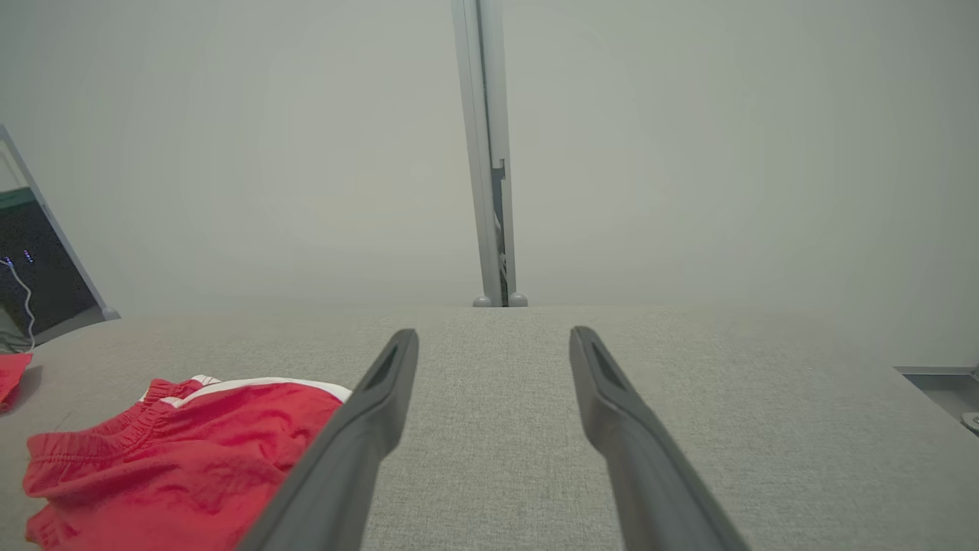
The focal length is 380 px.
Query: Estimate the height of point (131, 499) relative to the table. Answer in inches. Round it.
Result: 1 inch
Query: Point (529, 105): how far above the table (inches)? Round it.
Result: 9 inches
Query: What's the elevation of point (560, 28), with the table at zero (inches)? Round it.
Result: 13 inches
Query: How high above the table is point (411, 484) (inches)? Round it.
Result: 0 inches
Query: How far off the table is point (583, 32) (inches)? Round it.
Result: 13 inches
